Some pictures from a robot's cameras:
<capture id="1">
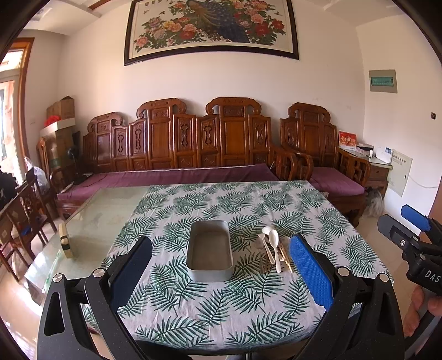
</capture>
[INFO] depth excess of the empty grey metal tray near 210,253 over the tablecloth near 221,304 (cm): 16.1
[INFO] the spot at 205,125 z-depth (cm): 151.1
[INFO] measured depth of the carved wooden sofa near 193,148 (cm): 155.0
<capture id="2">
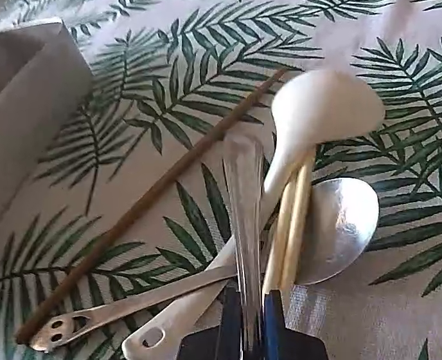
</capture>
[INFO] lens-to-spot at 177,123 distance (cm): 22.7
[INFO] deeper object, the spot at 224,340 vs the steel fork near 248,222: steel fork near 248,222
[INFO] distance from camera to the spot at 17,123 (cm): 22.2
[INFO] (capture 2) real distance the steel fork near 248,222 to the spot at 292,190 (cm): 2.2
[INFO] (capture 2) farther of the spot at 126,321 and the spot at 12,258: spot at 12,258
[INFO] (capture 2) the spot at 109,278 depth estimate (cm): 17.4
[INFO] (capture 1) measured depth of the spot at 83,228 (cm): 56.9
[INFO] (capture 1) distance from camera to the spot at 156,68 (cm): 130.3
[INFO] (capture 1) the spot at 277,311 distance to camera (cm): 31.2
